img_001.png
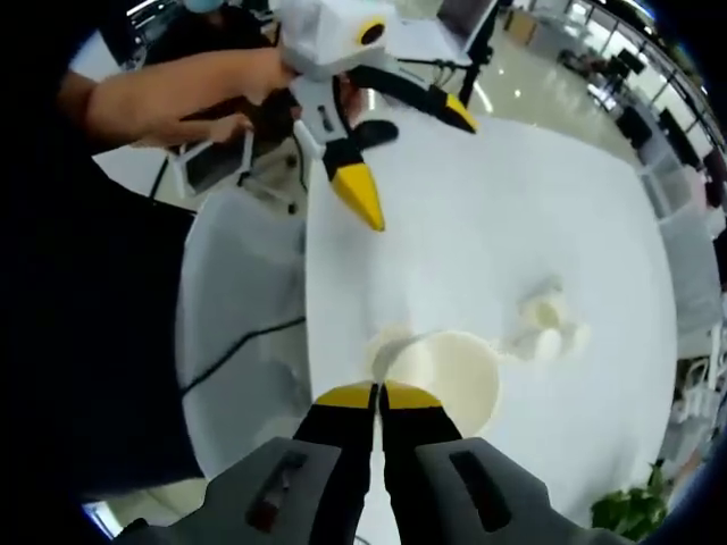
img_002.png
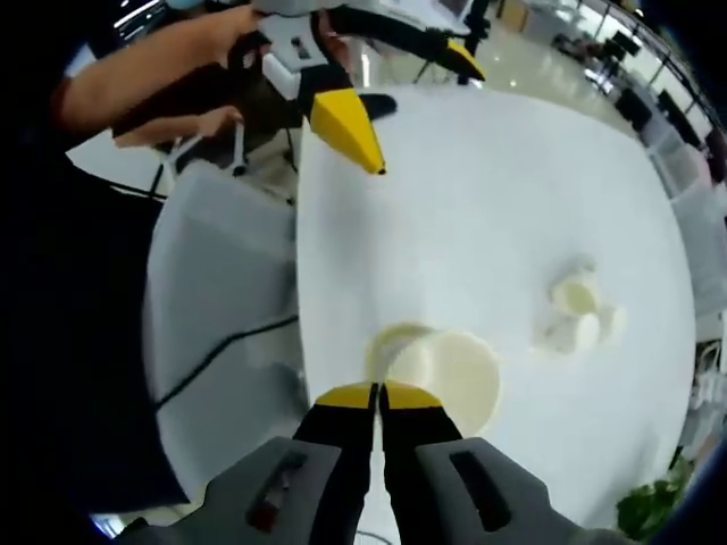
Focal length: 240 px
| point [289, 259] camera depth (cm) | 32.1 |
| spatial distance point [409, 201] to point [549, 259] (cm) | 22.4 |
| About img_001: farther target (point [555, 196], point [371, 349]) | point [555, 196] |
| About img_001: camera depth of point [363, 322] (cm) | 33.9 |
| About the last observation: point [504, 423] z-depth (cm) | 23.8 |
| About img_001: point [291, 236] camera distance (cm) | 36.4 |
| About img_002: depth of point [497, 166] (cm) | 32.5 |
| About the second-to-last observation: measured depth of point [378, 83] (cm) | 17.1 |
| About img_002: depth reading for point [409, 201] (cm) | 31.4 |
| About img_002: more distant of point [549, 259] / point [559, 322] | point [549, 259] |
